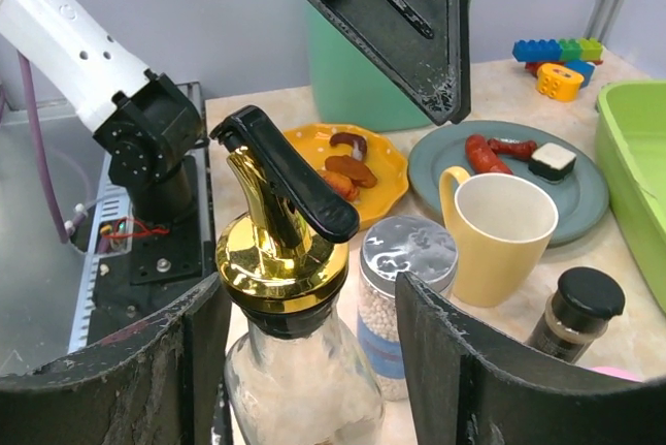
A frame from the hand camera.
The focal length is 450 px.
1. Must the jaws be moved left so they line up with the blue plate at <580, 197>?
no
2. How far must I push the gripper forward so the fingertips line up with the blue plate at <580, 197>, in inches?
The blue plate at <580, 197>: 10.1 inches.
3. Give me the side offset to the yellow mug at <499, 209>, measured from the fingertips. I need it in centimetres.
Something like 16.0 centimetres to the right.
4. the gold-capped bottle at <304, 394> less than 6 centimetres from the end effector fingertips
yes
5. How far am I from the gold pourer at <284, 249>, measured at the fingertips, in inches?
About 1.7 inches from the gold pourer at <284, 249>.
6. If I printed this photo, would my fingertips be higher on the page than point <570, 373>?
Yes.
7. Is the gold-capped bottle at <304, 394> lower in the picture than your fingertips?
Yes.
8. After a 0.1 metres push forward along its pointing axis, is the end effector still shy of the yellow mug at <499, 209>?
yes
